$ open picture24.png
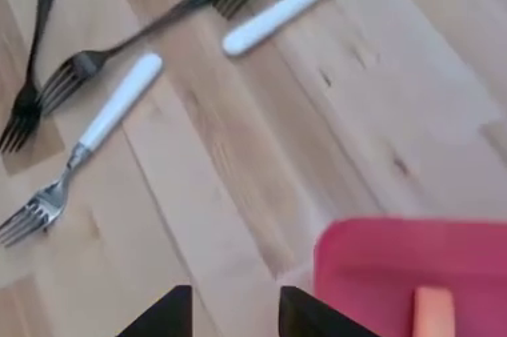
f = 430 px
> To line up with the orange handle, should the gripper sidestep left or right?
right
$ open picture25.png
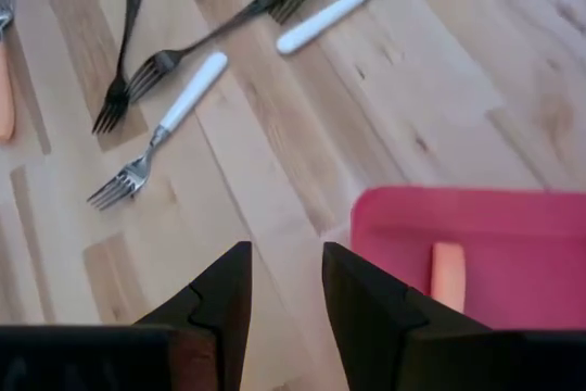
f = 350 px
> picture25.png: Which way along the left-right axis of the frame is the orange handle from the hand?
right
